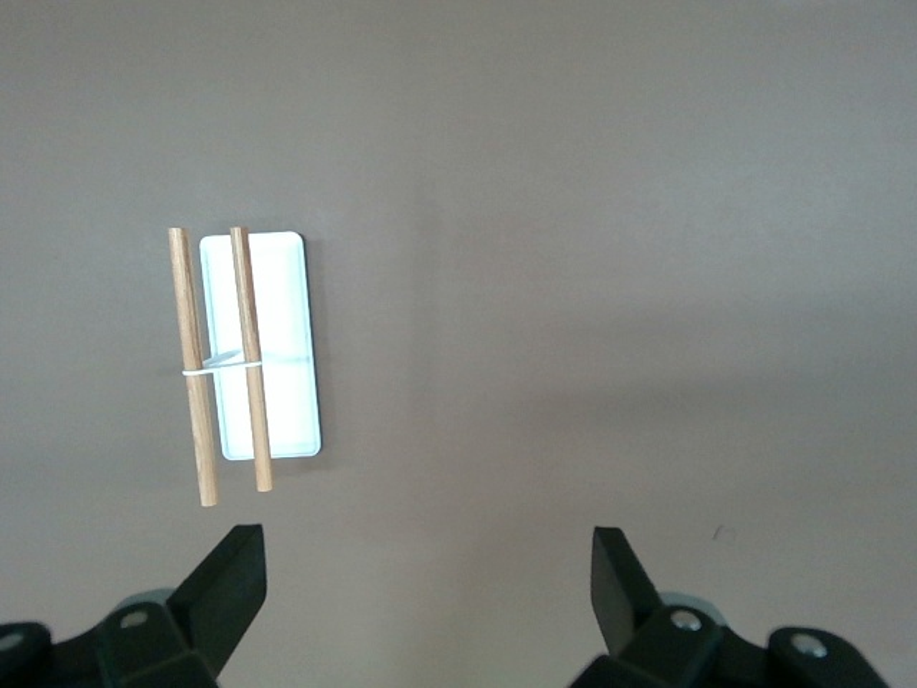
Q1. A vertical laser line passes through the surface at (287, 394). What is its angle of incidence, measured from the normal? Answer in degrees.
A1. about 1 deg

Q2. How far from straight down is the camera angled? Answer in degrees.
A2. about 7 deg

